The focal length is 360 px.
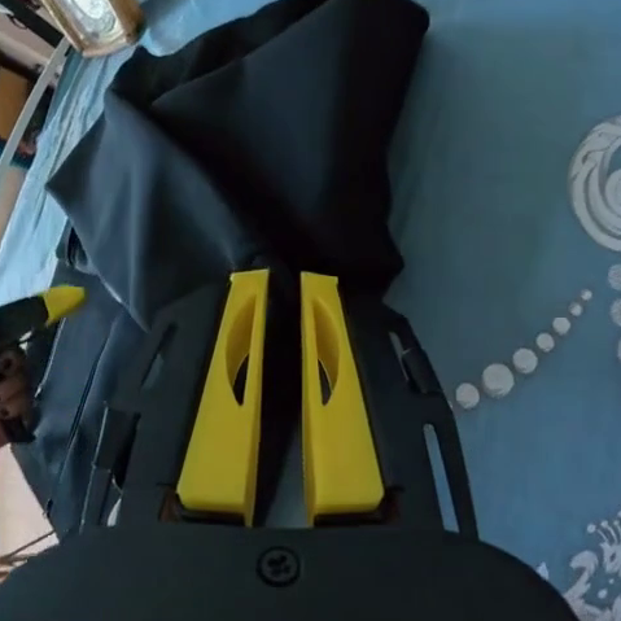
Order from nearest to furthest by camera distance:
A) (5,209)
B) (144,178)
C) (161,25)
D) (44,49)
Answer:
1. (144,178)
2. (161,25)
3. (44,49)
4. (5,209)

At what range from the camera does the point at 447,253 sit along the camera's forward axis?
314mm

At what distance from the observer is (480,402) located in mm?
280

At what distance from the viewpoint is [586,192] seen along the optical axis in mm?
252

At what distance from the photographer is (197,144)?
0.38 meters

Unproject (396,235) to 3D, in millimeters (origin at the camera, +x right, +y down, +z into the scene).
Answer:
(83, -72, 343)

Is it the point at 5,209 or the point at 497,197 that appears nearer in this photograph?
the point at 497,197

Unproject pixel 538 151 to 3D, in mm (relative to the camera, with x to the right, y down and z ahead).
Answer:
(212, -141, 277)

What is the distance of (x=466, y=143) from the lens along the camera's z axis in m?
0.31

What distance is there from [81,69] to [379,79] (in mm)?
1380

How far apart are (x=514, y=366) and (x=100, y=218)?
0.60 metres

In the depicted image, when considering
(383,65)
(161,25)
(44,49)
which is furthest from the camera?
(44,49)

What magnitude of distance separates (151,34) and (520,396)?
112.0 centimetres

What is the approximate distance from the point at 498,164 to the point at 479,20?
0.646 ft

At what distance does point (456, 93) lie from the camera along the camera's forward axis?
0.32 meters

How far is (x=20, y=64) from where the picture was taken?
1970 mm

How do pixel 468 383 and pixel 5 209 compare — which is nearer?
pixel 468 383

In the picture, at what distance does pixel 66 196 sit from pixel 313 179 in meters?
0.58

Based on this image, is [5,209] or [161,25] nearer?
[161,25]

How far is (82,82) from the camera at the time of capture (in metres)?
0.98

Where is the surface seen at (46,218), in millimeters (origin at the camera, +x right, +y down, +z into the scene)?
(-786, -266, 882)

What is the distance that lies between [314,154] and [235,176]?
105 millimetres

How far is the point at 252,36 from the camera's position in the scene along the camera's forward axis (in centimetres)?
35.9
